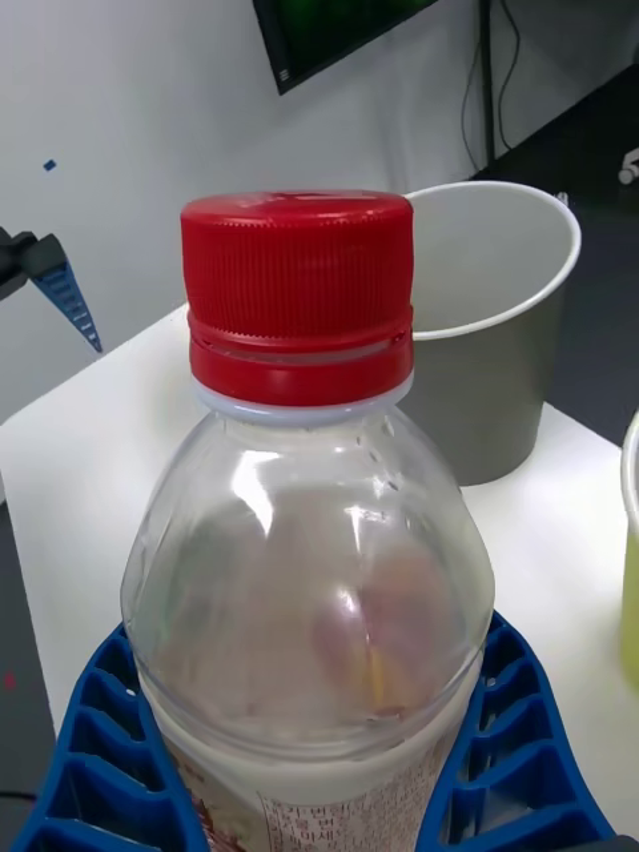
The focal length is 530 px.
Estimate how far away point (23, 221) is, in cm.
144.2
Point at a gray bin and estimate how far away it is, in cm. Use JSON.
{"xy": [506, 361], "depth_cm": 39.2}
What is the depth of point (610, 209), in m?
1.955
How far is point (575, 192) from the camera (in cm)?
209.0
